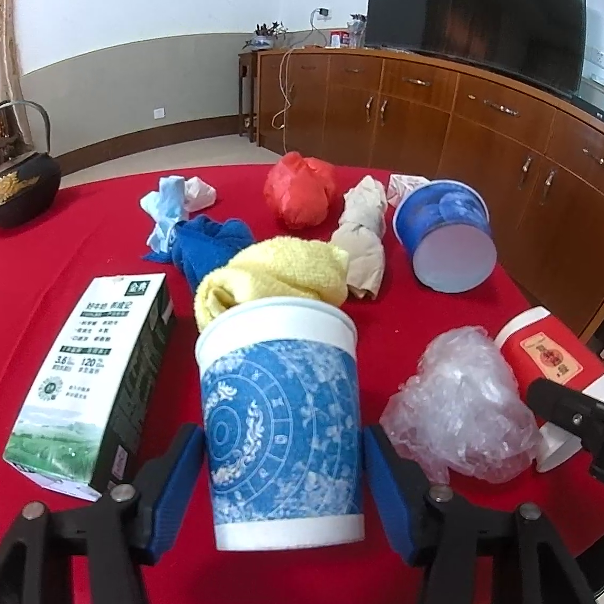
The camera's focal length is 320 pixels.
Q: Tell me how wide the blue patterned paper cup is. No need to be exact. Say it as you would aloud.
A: Two inches.
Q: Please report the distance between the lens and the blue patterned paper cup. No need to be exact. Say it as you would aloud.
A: Four inches.
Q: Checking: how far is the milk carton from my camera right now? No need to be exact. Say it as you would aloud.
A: Five inches.
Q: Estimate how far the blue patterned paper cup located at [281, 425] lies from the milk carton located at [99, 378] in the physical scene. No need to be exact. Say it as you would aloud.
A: Four inches.
